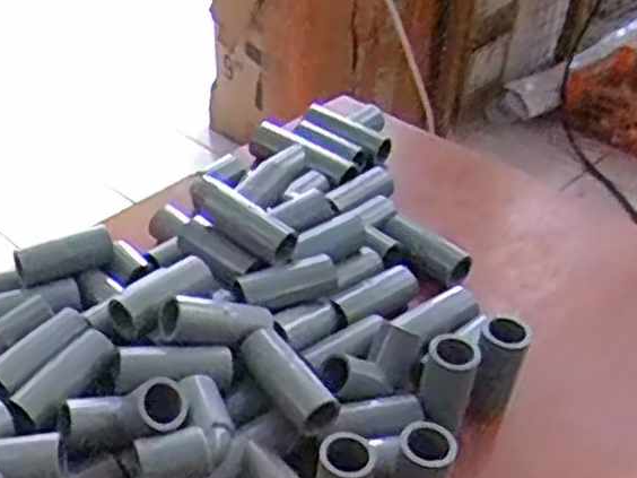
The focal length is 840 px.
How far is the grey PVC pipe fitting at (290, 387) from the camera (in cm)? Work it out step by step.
Opposite edges: (248, 335), (326, 426)
True size ≈ 7.4 cm
Size in the image = sqrt((326 - 248)^2 + (426 - 335)^2) = 120 px
Depth = focal length * true size / size in the image = 840 * 7.4 / 120 = 51.8 cm
